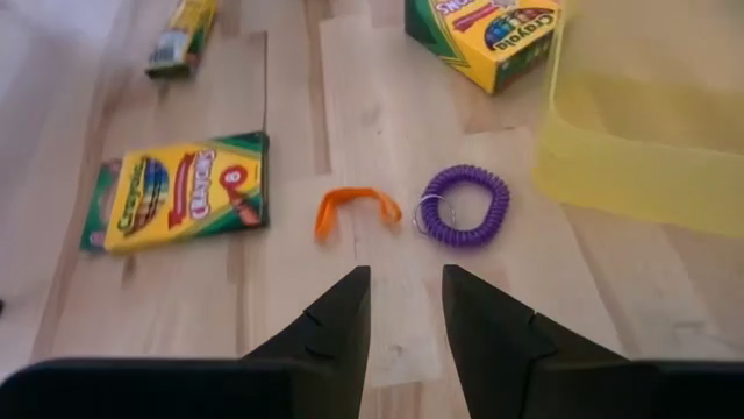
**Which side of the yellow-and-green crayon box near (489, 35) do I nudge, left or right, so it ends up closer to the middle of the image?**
right

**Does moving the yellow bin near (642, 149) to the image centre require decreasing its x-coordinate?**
yes

